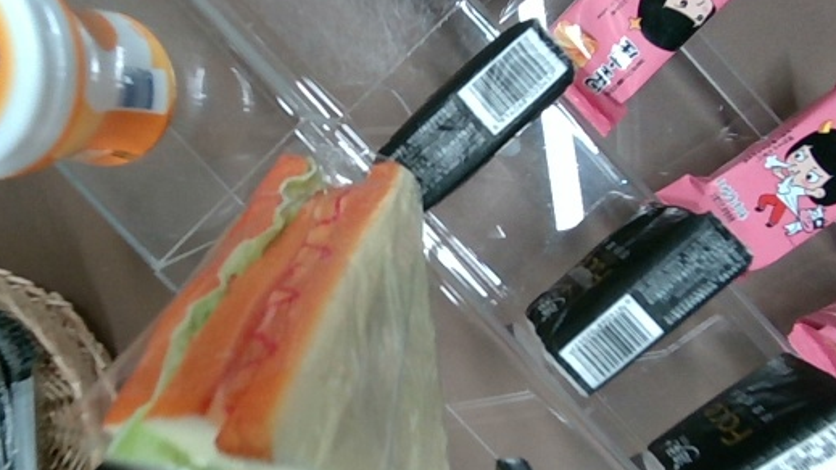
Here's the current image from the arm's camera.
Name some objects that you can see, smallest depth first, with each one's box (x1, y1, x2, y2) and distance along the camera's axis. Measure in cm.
- black snack package: [379, 21, 573, 209]; 20.7 cm
- black snack package: [527, 204, 751, 394]; 21.5 cm

